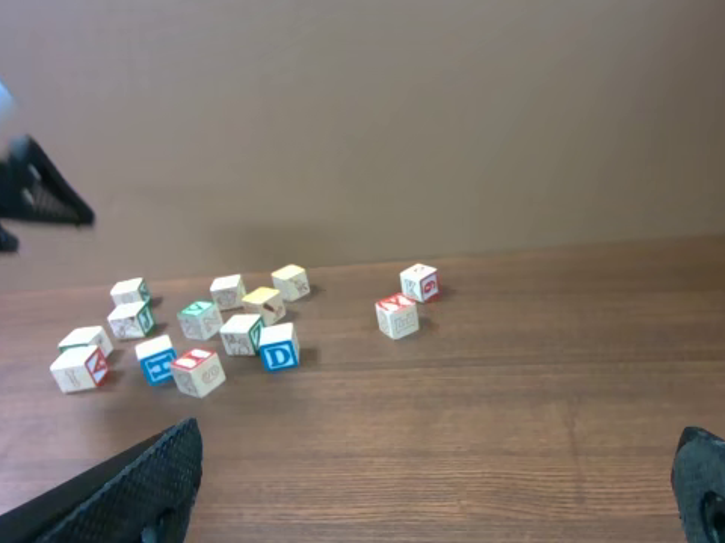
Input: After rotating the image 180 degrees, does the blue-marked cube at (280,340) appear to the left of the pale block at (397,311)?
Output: No.
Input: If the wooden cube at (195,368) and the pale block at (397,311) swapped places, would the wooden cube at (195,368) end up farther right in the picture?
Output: Yes.
